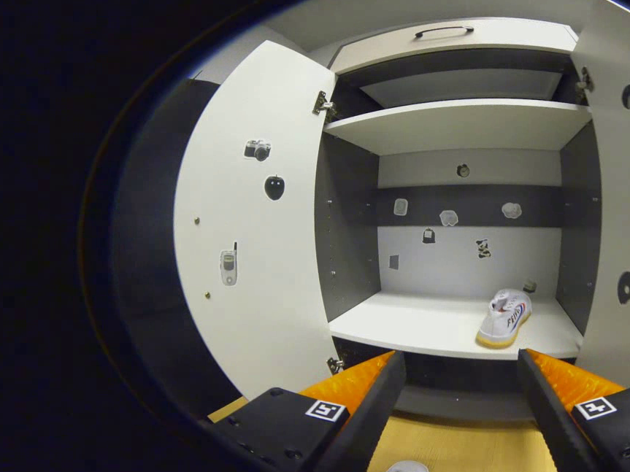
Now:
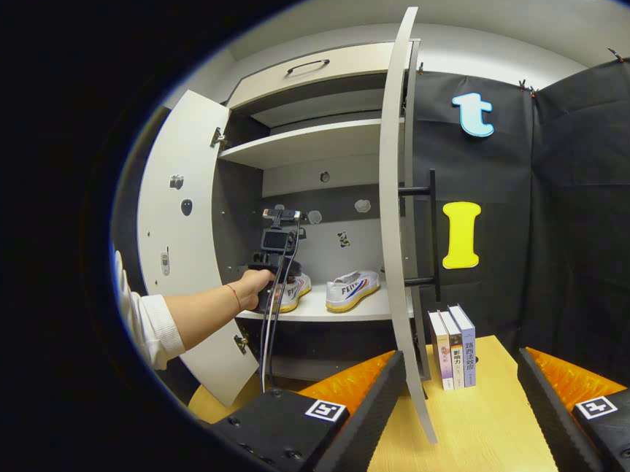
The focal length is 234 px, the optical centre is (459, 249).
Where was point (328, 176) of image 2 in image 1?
[467, 170]
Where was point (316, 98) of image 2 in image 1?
[453, 74]
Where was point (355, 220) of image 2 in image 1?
[500, 227]
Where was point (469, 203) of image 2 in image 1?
hidden
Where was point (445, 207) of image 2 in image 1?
hidden
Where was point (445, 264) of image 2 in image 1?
hidden
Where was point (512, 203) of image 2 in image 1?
out of view
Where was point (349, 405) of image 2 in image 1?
on the gripper
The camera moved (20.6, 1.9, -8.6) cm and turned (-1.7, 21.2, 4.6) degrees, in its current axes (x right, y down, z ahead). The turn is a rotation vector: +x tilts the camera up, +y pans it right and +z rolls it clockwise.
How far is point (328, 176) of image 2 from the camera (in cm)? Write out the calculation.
In image 1: (467, 170)
Lens distortion: too large to triangulate
Estimated depth ≈ 63.0 cm
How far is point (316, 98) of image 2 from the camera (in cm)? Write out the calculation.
In image 1: (453, 74)
Lens distortion: too large to triangulate
Estimated depth ≈ 42.1 cm
